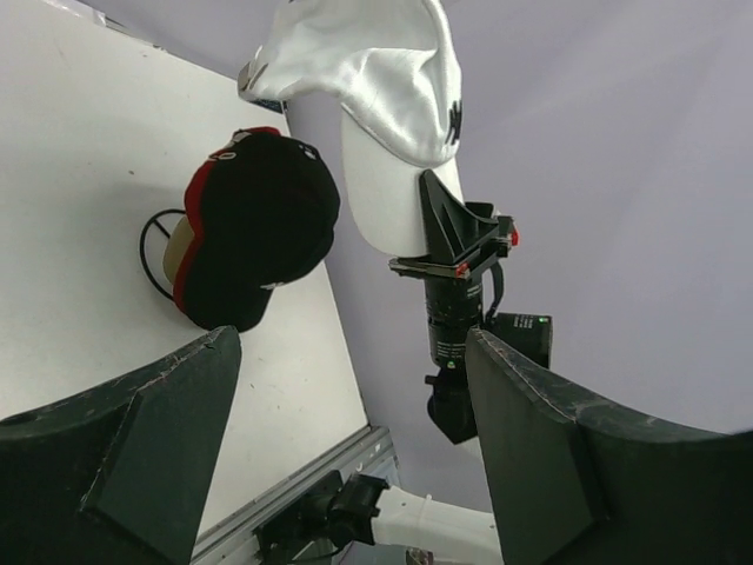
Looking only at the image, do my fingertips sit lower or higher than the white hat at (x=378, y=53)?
The fingertips are lower in the image.
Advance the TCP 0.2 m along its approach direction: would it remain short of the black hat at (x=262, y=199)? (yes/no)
yes
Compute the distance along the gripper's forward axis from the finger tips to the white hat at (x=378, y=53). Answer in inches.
Only counting the approach direction, the white hat at (x=378, y=53) is forward of the fingertip plane by 10.0 in.
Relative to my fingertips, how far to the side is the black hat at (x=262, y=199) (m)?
The TCP must translate sideways to align with the black hat at (x=262, y=199), by 0.114 m to the left.
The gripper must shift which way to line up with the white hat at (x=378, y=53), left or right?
With respect to the fingers, the white hat at (x=378, y=53) is located on the right.
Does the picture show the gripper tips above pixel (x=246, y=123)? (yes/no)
No.
